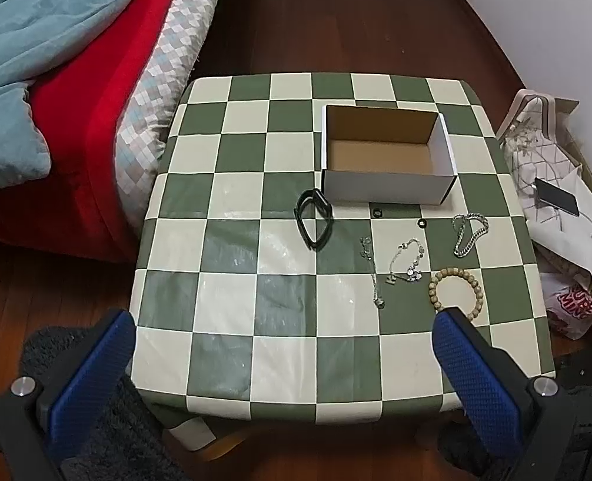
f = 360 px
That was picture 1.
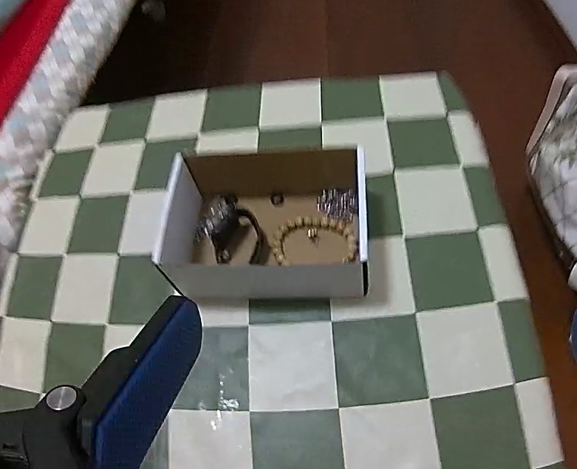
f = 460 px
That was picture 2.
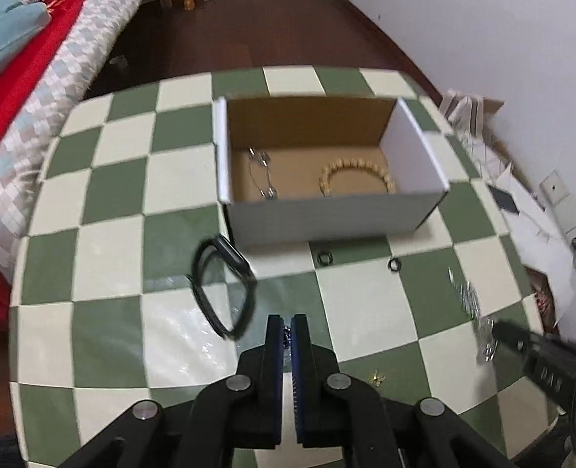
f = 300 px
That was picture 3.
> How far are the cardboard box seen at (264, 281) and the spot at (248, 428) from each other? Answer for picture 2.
Around 13.2 cm
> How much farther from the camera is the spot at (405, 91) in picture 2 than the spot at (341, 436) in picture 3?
48.5 cm
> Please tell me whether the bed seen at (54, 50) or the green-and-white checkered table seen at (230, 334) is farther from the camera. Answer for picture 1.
The bed
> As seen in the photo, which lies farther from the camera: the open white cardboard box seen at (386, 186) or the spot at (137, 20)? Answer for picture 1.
The spot at (137, 20)
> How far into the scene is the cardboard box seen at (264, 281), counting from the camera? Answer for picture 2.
Around 39.7 cm
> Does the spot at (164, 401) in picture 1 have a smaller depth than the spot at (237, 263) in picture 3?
Nope
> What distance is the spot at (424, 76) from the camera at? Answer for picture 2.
Around 55.5 cm
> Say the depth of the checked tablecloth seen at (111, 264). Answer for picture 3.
Around 24.4 cm
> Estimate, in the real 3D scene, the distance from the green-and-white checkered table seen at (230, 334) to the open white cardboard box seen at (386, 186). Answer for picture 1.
Around 27.7 cm
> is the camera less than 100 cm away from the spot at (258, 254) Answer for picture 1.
Yep
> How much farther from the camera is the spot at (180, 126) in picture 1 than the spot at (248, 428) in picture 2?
21.1 cm
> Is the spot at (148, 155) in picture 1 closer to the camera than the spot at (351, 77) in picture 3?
Nope
